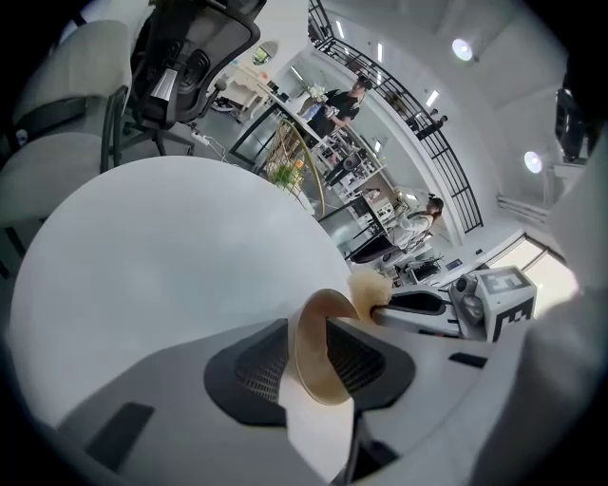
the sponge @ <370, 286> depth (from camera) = 5.9 in.
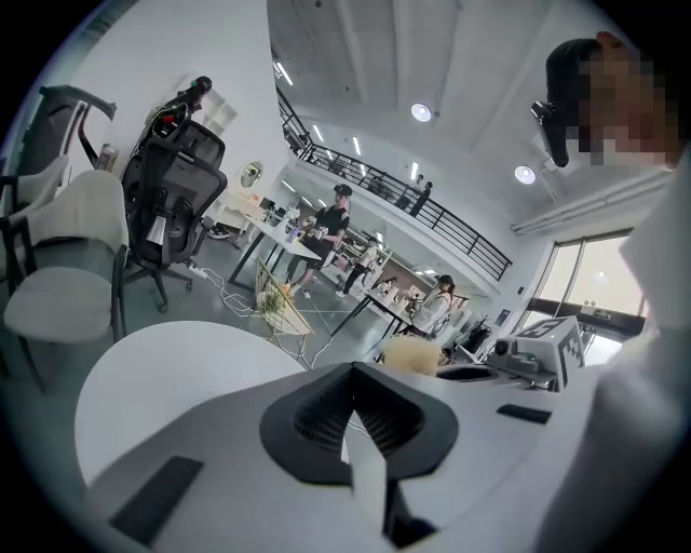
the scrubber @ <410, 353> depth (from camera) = 4.9 in.
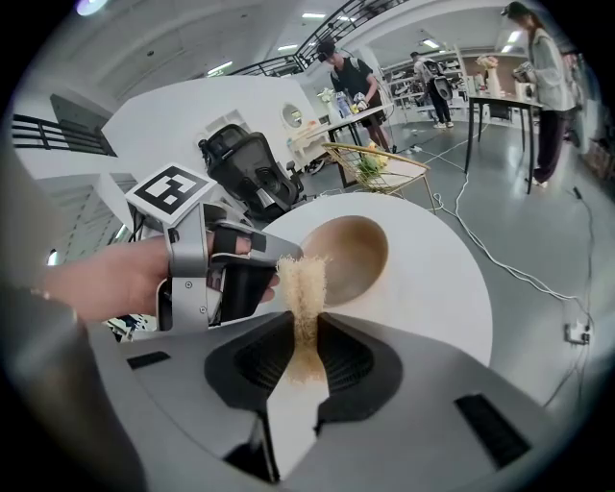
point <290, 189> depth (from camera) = 46.5 in.
